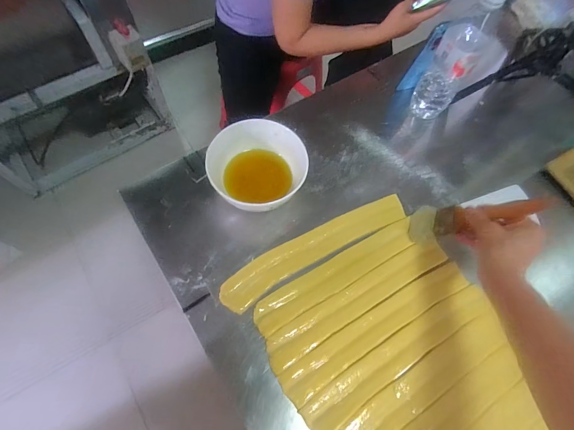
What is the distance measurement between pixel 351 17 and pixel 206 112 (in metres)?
1.028

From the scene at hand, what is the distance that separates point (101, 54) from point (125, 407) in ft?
4.208

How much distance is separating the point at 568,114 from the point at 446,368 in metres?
0.699

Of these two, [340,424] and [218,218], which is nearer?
[340,424]

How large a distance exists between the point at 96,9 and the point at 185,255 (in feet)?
3.341

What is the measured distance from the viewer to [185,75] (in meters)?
1.511

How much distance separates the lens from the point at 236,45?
0.999 meters

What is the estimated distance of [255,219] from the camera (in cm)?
51.9

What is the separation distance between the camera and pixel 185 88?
154.9cm

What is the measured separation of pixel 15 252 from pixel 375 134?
4.644 ft

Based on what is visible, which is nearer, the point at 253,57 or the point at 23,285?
the point at 253,57

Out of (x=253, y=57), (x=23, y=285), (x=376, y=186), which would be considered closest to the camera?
(x=376, y=186)

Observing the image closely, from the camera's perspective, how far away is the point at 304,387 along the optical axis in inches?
16.70

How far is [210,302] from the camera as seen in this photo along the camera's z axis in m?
0.462

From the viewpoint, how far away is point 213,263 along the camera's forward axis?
19.12 inches

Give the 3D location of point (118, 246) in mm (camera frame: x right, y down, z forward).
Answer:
(-759, 140, 1462)

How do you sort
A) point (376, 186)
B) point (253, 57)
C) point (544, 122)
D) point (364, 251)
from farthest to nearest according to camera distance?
point (253, 57)
point (544, 122)
point (376, 186)
point (364, 251)

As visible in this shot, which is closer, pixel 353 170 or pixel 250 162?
pixel 250 162

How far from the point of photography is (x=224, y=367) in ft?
1.416

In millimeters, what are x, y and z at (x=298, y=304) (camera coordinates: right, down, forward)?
(17, 130, 470)

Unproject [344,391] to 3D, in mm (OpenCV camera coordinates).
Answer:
(76, 232, 426)

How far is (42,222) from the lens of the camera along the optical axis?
134.8cm

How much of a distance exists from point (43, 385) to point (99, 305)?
0.333 metres
